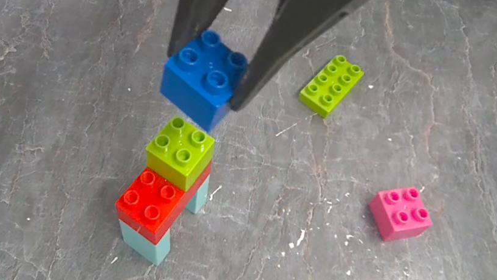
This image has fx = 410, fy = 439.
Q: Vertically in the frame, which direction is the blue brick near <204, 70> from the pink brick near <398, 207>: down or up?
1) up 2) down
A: 1
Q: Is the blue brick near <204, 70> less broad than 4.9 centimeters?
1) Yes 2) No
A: 1
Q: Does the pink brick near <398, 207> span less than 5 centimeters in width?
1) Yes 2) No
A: 1
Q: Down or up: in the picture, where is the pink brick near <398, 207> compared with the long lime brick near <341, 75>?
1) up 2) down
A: 2
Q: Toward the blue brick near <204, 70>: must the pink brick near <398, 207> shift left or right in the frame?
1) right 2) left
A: 2
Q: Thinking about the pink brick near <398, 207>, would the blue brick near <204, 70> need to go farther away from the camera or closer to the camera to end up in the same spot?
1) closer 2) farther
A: 2
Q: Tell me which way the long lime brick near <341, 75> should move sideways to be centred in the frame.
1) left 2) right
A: 1
